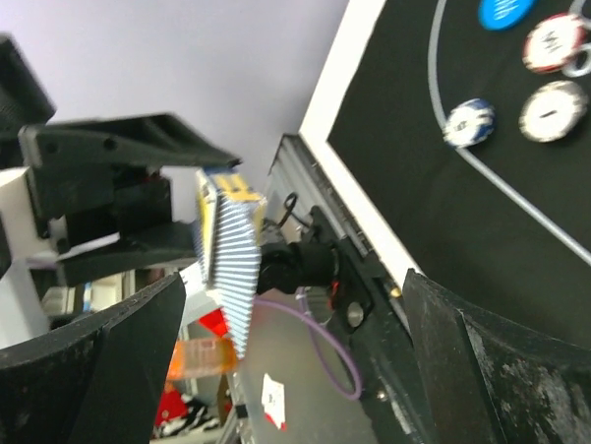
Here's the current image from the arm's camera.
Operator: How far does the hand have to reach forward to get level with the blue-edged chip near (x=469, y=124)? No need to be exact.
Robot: 0.21 m ahead.
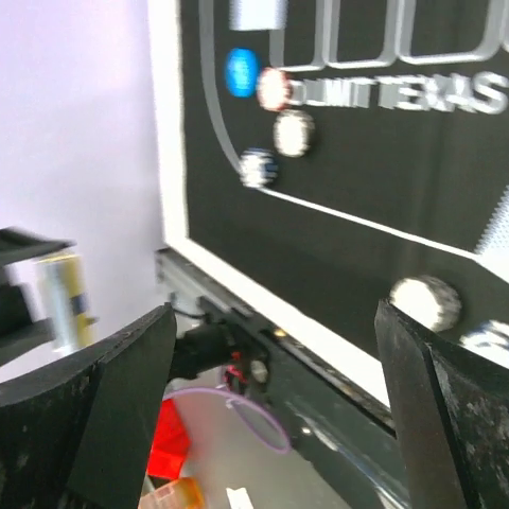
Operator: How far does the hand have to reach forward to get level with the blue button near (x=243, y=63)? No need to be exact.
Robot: 0.37 m ahead.
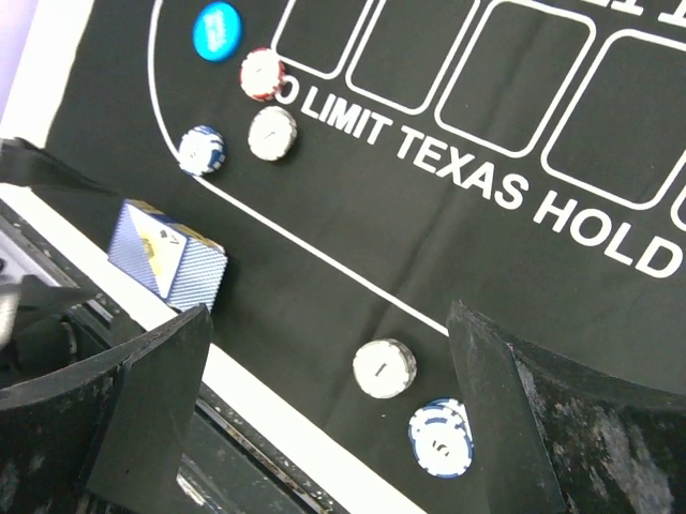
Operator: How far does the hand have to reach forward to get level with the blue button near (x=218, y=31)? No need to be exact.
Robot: 0.31 m ahead.
